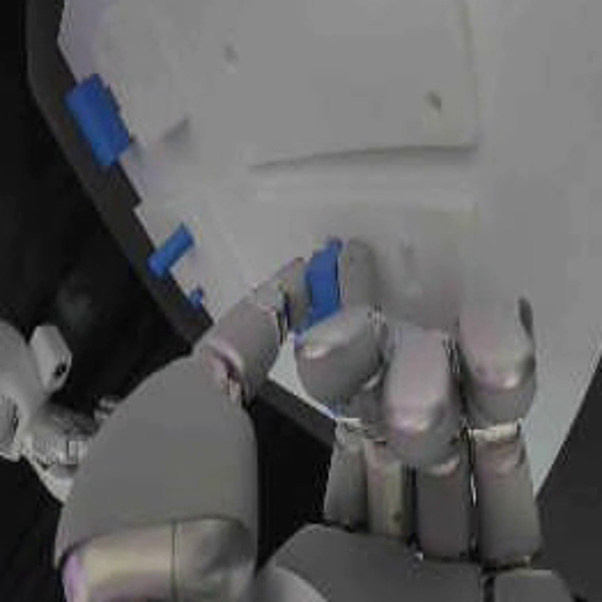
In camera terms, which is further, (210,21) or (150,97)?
(150,97)

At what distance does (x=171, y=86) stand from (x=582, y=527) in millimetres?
355

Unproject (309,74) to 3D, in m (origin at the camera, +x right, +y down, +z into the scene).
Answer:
(0.002, -0.062, 0.098)

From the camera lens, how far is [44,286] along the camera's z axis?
2.930ft

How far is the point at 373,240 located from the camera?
0.123 meters

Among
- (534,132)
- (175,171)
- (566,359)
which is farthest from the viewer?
(175,171)

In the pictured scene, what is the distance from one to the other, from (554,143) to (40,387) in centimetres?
41.8

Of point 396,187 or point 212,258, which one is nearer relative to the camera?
point 396,187

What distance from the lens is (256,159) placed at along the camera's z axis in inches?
5.63

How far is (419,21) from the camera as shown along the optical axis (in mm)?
67

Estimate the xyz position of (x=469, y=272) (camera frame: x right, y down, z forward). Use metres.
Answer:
(0.059, -0.009, 0.100)

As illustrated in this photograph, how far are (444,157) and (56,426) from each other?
368 millimetres

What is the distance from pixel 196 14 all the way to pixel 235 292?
165 millimetres

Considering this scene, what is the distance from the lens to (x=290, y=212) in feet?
0.486

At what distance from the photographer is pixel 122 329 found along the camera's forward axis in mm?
1183

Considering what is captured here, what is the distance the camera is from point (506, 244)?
0.300 feet

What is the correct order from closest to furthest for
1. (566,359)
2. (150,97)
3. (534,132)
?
(534,132) < (566,359) < (150,97)

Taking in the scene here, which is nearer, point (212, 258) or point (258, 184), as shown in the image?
point (258, 184)

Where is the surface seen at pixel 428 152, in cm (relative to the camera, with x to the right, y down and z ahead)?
(4.1, -4.0, 9.4)

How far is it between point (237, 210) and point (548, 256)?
165 millimetres

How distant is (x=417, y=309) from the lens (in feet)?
0.420

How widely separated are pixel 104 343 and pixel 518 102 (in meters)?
1.375

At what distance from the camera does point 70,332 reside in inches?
39.40
